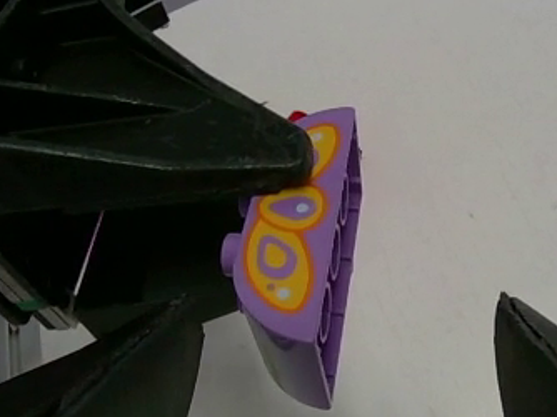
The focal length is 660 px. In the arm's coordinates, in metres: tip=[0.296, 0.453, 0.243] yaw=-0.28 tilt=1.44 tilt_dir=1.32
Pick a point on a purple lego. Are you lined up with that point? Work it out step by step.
Purple lego: pixel (291, 264)
Where the gripper would land if lowered vertically: (346, 312)
Gap right in the image ≈ -0.006 m
Gap up in the image ≈ 0.000 m
Image right, in the arm's axes = (cos(yaw), sin(yaw)) = (cos(-0.28), sin(-0.28)) = (0.961, -0.276)
Image up, in the arm's axes = (-sin(yaw), cos(yaw)) = (0.276, 0.961)
Move = gap right · image right + gap up · image up = -0.006 · (0.961, -0.276) + 0.000 · (0.276, 0.961) = (-0.006, 0.002) m
Goal = tip + move = (0.296, 0.453) + (-0.006, 0.002) = (0.290, 0.455) m
Distance to move = √((-0.006)² + 0.002²) = 0.006 m
Lined up (within 0.02 m)? 0.006 < 0.02, so yes
